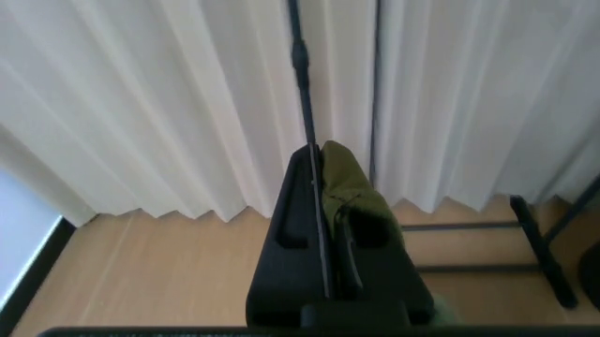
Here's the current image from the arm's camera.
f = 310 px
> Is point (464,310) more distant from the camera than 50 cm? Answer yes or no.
Yes.
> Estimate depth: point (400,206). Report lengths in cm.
127 cm.
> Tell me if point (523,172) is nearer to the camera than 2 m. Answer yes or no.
Yes.
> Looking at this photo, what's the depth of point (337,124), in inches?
39 in.
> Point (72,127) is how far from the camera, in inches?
40 in.
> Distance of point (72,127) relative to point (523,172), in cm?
158 cm.
